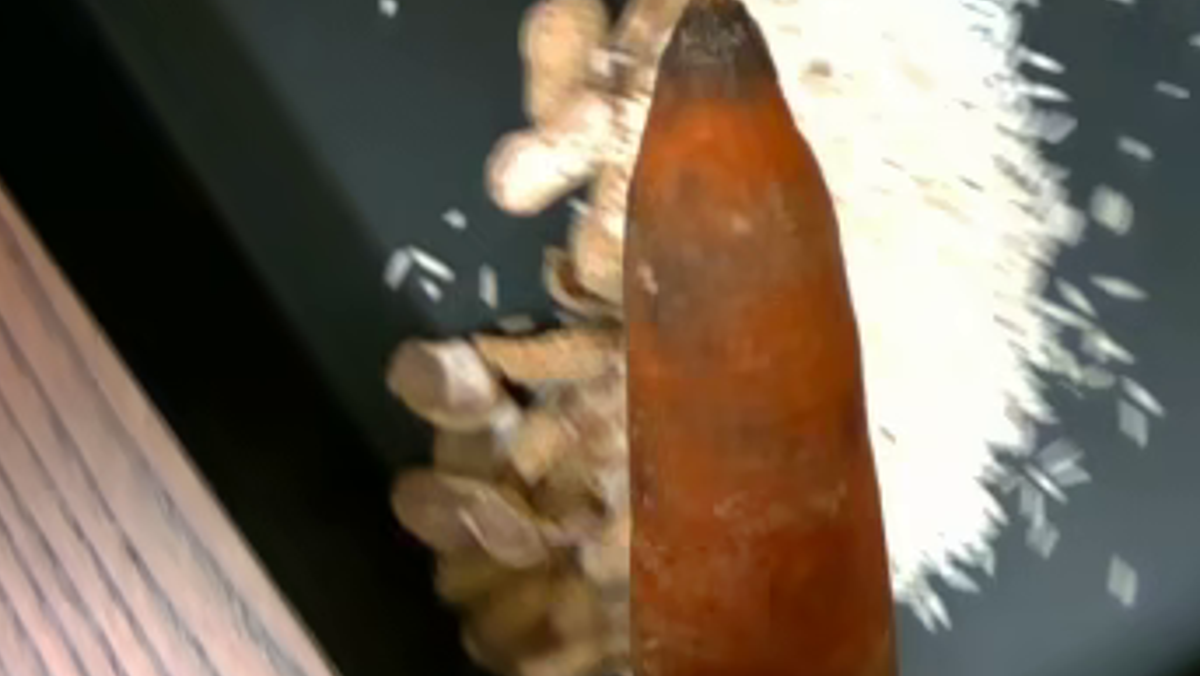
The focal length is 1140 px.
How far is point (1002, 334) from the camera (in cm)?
20.1
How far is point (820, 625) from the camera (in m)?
0.08
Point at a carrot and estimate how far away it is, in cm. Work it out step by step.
Pixel: (757, 541)
Edges: (635, 481), (873, 470)
Apparent size = √((873 − 635)² + (481 − 470)²) = 238 px
Physical size ≈ 1.8 cm
Depth = focal length × physical size / apparent size = 1140 × 1.8 / 238 = 8.6 cm
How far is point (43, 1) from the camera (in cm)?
19.7
